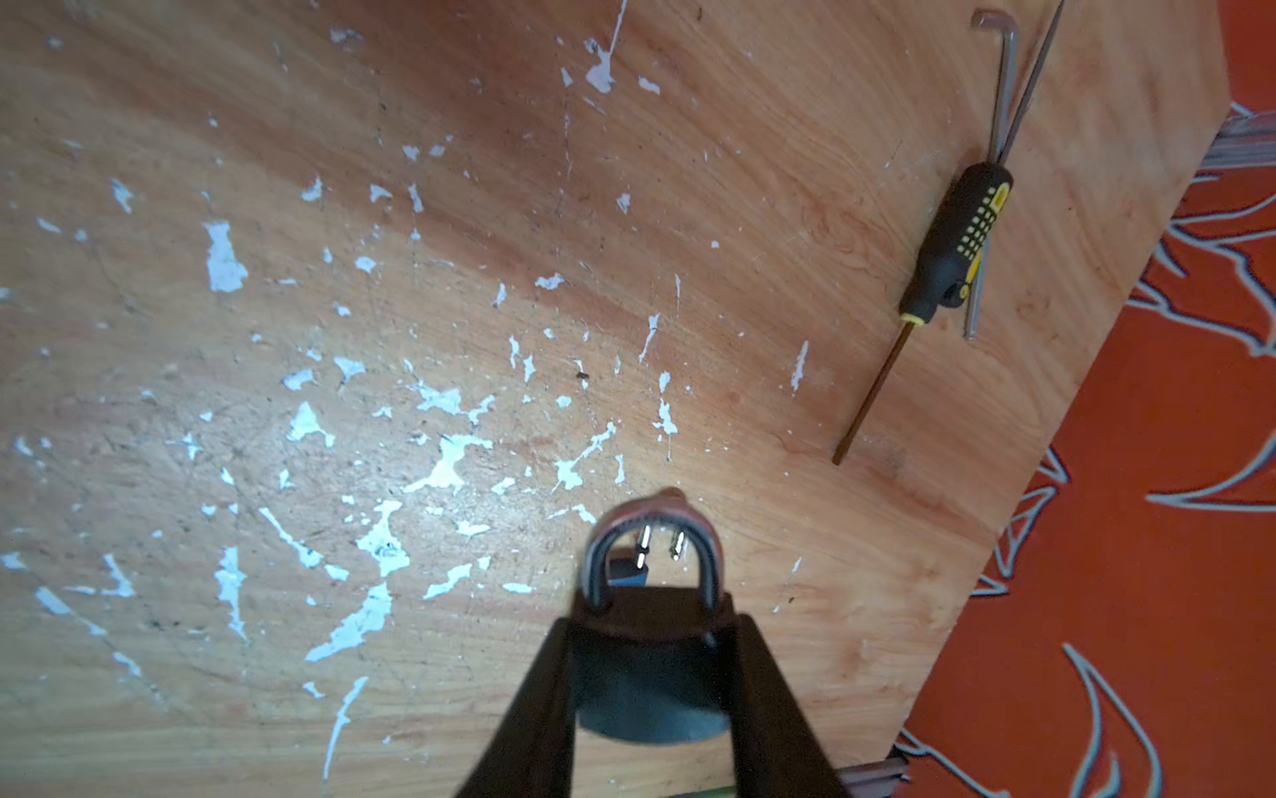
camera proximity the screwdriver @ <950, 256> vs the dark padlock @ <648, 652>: dark padlock
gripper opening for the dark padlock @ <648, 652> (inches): 1.2
